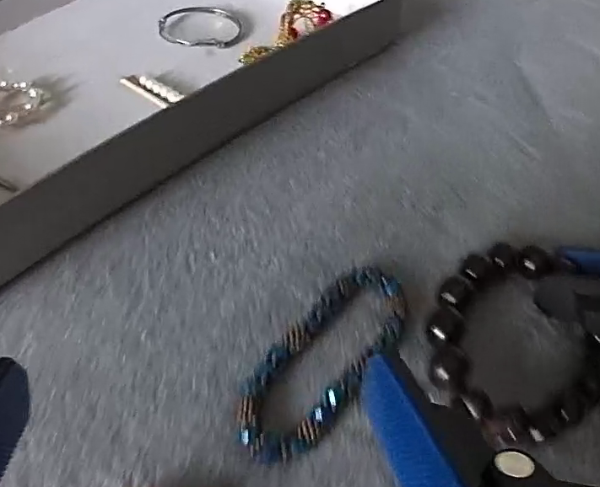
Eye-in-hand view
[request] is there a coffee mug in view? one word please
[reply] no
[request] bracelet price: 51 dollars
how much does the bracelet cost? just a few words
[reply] 51 dollars
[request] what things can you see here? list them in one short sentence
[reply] there's a blue and brown beaded bracelet, a dark beaded bracelet, a shallow box with jewelry in it, and blue and black gripper parts on a grey fuzzy surface.
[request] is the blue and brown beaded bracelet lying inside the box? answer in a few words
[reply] no, it's on the grey fabric
[request] how far apart point (x=560, y=293) and point (x=573, y=468)
Measure in inches. Leave out the unit.
[reply] 2.6
[request] Checking: how far is point (x=225, y=131) from the grey tray located at (x=114, y=177), in inches? Leave out the unit.
[reply] 2.2
[request] Please report the distance between the lens and the grey tray located at (x=114, y=177). Measure in inches. Leave out the unit.
[reply] 6.9
